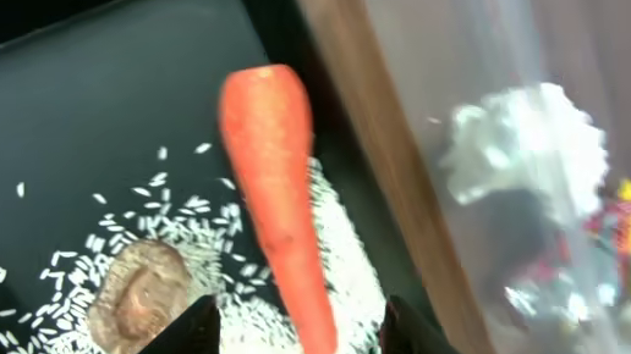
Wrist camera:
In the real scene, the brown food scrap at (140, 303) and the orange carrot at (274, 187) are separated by 2.9 inches, point to point.
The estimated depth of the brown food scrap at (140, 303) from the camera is 6.4 inches.
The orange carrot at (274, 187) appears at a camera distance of 6.7 inches.
